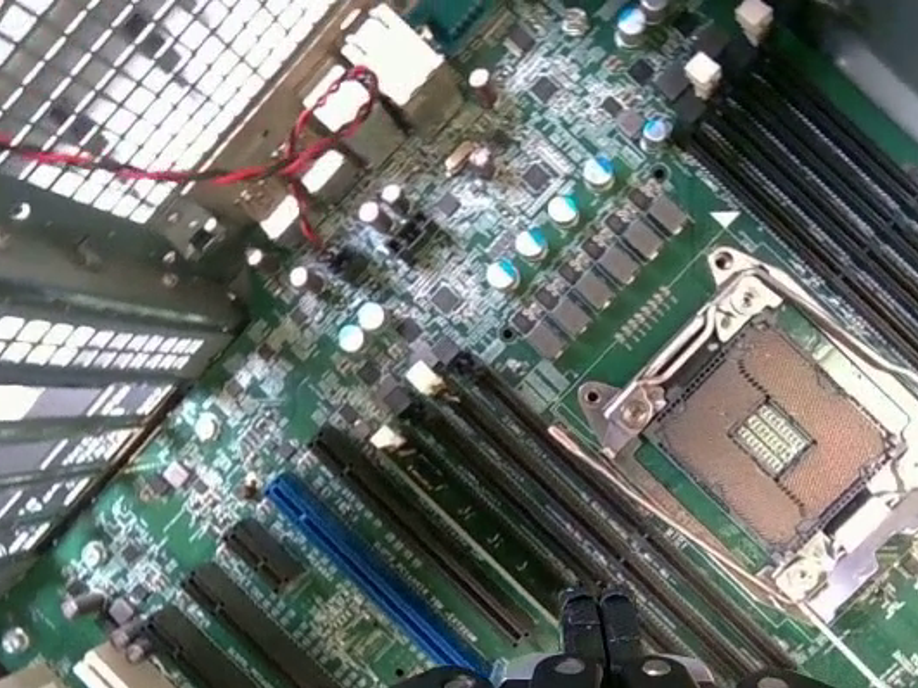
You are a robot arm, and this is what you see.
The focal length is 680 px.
For this image, determine the depth of the bare CPU socket. Tell me briefly.
Answer: Looking through the camera, the bare CPU socket is about 20.3 cm away.
Does the bare CPU socket fit in 10 cm of space side to side? Yes or no?
Answer: yes
